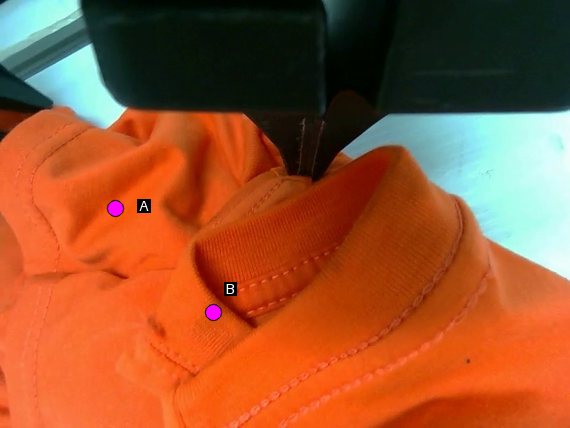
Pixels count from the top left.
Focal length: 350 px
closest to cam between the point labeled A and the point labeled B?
The point labeled B.

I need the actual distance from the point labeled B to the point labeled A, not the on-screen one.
Approx. 2.9 inches.

